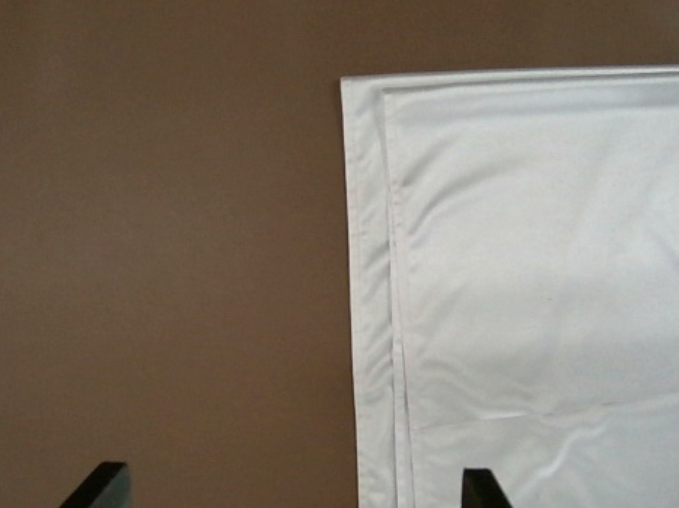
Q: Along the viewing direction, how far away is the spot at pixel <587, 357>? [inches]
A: 23.7 in from the camera.
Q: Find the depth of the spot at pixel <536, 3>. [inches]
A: The depth is 24.0 in.
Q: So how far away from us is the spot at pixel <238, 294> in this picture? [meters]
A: 0.579 m from the camera.
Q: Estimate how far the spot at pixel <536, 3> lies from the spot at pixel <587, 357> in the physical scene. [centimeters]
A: The distance is about 38.0 cm.
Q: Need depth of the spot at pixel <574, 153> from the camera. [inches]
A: 23.8 in or so.
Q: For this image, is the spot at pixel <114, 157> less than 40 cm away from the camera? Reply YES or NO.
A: NO.
